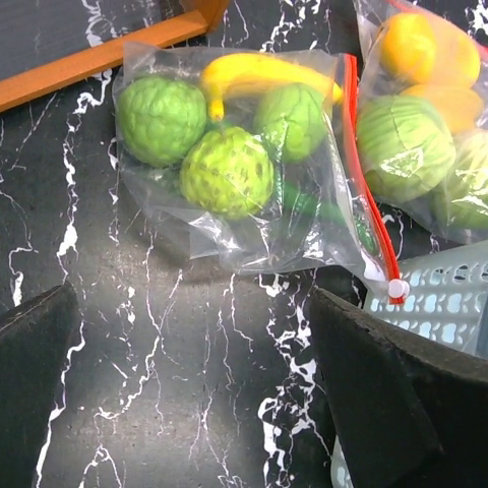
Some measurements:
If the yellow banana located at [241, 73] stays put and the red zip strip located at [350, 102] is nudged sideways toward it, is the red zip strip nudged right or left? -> Left.
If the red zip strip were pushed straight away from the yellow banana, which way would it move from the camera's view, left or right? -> Right.
